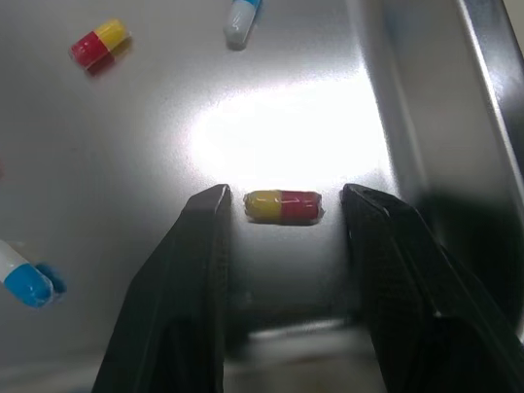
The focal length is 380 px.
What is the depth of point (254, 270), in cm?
10.2
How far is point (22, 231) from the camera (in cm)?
11.0
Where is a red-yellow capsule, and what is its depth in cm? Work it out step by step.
Location: (283, 207)
Edges: (245, 205), (322, 209)
Apparent size = √((322 − 245)² + (209 − 205)²) = 77 px
Actual size ≈ 2.1 cm
Depth = focal length × actual size / apparent size = 380 × 2.1 / 77 = 10.4 cm
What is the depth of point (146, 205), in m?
0.11
